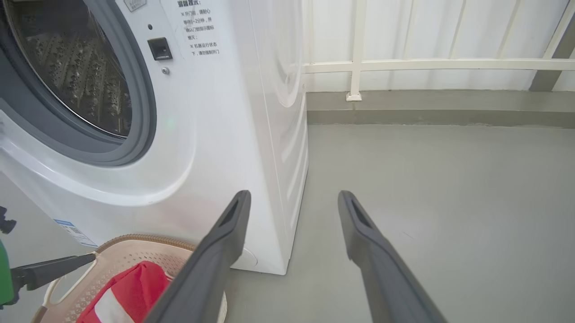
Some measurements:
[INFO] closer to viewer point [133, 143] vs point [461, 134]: point [133, 143]
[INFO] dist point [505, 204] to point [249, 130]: 717 mm
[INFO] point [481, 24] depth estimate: 859 mm
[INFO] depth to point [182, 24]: 199 mm
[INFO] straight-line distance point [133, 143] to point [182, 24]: 210 mm
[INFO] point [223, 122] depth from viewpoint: 255 mm
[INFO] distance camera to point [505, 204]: 562 mm
